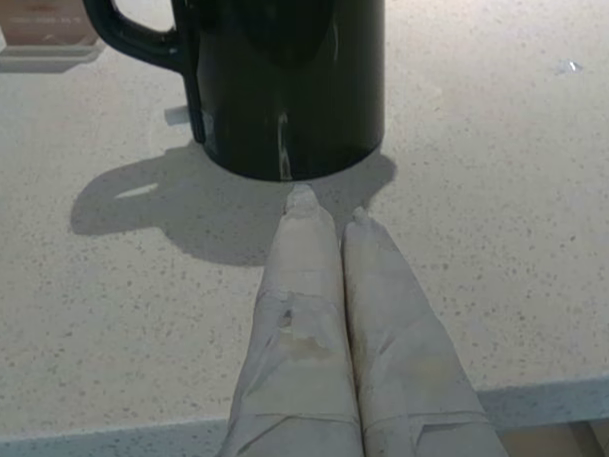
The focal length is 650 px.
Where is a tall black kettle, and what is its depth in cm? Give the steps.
Position in the image: (273, 42)
Endpoints: (116, 48), (383, 48)
Span in pixels = 383 − 116 = 267 px
Actual span ≈ 17.1 cm
Depth = focal length × actual span / span in pixels = 650 × 17.1 / 267 = 41.6 cm
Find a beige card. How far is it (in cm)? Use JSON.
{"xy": [28, 17], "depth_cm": 60.4}
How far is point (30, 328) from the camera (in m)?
0.364
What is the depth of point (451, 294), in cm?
36.5
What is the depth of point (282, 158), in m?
0.432
